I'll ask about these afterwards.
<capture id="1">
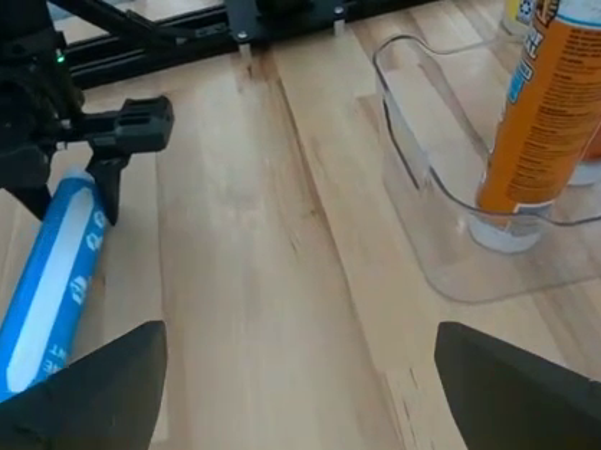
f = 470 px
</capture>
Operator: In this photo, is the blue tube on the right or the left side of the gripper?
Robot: left
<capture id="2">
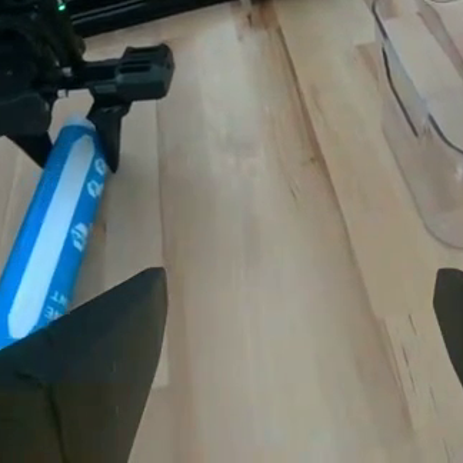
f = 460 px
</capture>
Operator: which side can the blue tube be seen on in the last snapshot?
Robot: left
